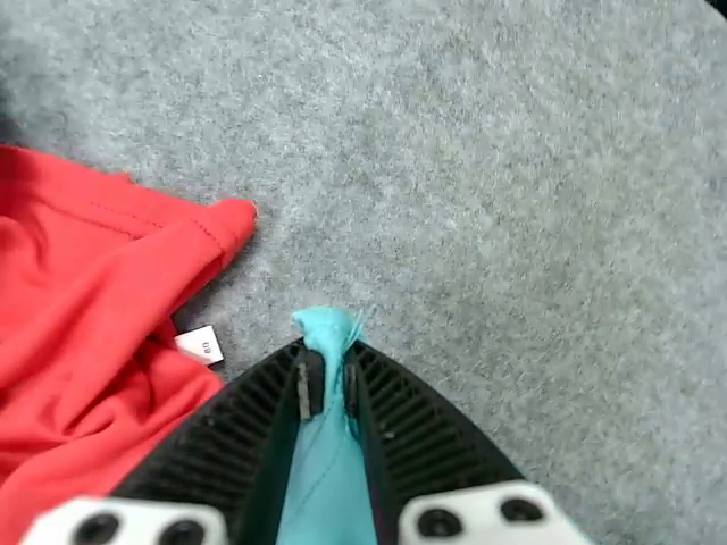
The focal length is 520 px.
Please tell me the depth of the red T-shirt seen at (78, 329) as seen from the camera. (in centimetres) 17.1 centimetres
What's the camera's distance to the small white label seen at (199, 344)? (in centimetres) 19.0 centimetres
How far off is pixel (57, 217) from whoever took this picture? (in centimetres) 18.4 centimetres
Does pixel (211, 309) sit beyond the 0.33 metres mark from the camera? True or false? false
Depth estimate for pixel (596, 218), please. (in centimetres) 22.4 centimetres
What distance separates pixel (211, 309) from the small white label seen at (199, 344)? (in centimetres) 1.7 centimetres
